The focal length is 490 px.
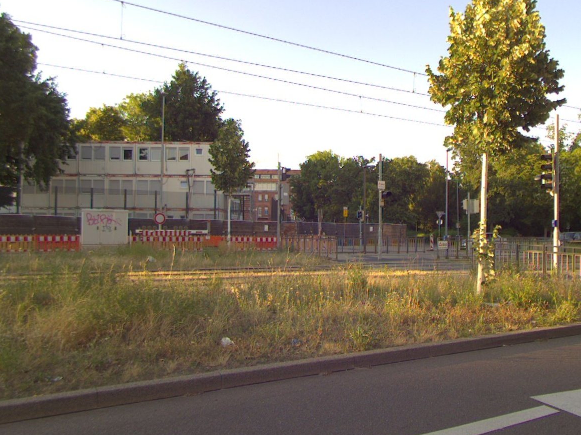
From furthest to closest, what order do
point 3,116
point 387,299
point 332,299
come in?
point 3,116 → point 332,299 → point 387,299

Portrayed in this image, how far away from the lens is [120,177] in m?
43.6

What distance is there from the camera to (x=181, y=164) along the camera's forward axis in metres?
43.5

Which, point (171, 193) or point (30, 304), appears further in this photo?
point (171, 193)

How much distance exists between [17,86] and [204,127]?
2194 centimetres

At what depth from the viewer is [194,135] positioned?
5433 centimetres

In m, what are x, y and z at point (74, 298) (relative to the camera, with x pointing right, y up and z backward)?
(-2.61, -0.95, -6.09)

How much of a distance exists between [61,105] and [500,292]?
122ft

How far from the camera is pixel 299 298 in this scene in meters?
7.89

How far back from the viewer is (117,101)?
69765 millimetres

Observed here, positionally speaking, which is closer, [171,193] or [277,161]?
[277,161]

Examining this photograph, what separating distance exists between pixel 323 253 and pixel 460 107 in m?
11.9

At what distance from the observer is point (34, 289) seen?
26.8ft

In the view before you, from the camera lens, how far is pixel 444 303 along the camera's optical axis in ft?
24.6

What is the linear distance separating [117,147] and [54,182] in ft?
20.3

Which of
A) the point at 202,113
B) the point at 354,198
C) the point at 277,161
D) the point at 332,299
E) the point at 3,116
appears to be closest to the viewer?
the point at 332,299

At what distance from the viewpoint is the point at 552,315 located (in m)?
7.01

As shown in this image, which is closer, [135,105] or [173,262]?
[173,262]

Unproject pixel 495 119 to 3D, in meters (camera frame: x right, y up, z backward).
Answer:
(3.57, 1.65, -8.42)

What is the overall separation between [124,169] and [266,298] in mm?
38517

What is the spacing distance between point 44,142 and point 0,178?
82.2 feet

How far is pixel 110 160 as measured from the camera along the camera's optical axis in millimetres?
43596

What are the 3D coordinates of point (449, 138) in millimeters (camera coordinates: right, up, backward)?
(3216, 1524, -9814)
